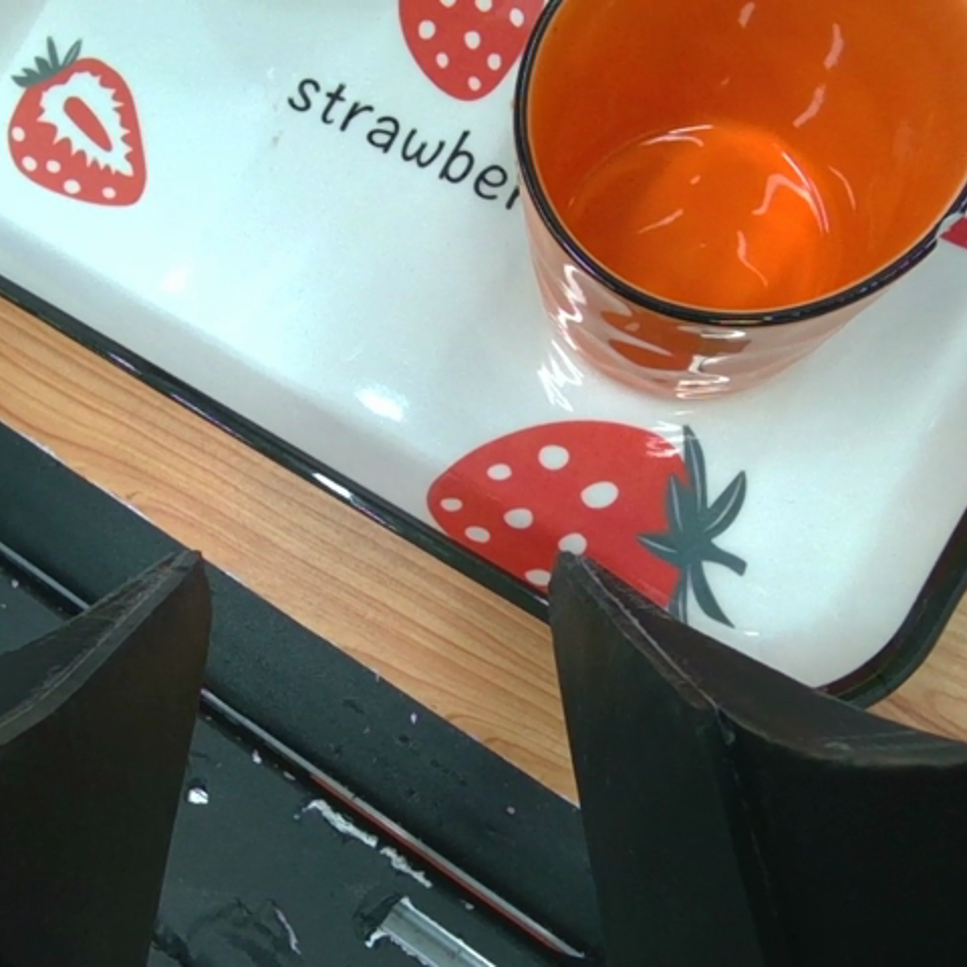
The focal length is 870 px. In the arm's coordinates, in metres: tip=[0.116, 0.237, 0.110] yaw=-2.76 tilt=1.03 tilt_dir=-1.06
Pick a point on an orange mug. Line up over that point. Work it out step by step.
Orange mug: at (756, 135)
Spot straight below the gripper: (454, 587)
Gap right in the picture: about 0.087 m
Gap up in the picture: about 0.122 m
Picture right, in the arm's axes = (cos(yaw), sin(yaw)) = (cos(-2.76), sin(-2.76)) = (-0.928, -0.372)
Picture up, in the arm's axes = (-sin(yaw), cos(yaw)) = (0.372, -0.928)
Move = gap right * picture right + gap up * picture up = 0.087 * (-0.928, -0.372) + 0.122 * (0.372, -0.928) = (-0.035, -0.146) m
Goal = tip + move = (0.116, 0.237) + (-0.035, -0.146) = (0.081, 0.091) m
Distance to move = sqrt((-0.035)^2 + (-0.146)^2) = 0.150 m
Lined up already (within 0.02 m)? 0.150 >= 0.02, so no
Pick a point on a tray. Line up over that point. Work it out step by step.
Tray: at (274, 252)
Spot straight below the gripper: (454, 587)
Gap right in the picture: about -0.054 m
Gap up in the picture: about 0.105 m
Picture right, in the arm's axes = (cos(yaw), sin(yaw)) = (cos(-2.76), sin(-2.76)) = (-0.928, -0.372)
Picture up, in the arm's axes = (-sin(yaw), cos(yaw)) = (0.372, -0.928)
Move = gap right * picture right + gap up * picture up = -0.054 * (-0.928, -0.372) + 0.105 * (0.372, -0.928) = (0.089, -0.077) m
Goal = tip + move = (0.116, 0.237) + (0.089, -0.077) = (0.205, 0.160) m
Distance to move = sqrt(0.089^2 + (-0.077)^2) = 0.118 m
Lined up already (within 0.02 m)? 0.118 >= 0.02, so no
